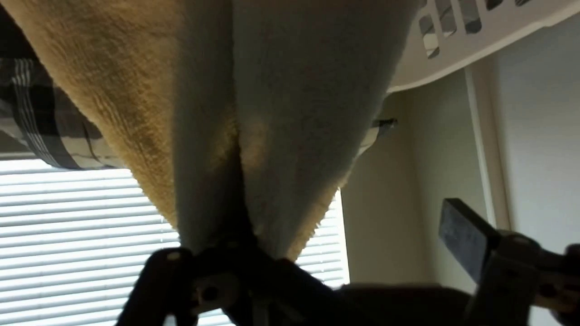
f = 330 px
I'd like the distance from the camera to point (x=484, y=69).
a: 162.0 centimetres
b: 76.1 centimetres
a
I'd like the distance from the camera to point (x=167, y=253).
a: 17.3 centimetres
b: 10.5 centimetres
b
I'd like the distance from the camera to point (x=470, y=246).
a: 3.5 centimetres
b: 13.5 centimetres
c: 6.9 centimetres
b
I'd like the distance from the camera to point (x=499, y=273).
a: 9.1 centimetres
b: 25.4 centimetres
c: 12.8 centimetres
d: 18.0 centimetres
a
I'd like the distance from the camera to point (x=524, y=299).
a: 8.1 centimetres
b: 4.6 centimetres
a
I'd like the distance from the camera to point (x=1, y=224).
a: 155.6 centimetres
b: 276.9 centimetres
a
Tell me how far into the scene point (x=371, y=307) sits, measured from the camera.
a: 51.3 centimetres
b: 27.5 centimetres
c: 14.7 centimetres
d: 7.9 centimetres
d
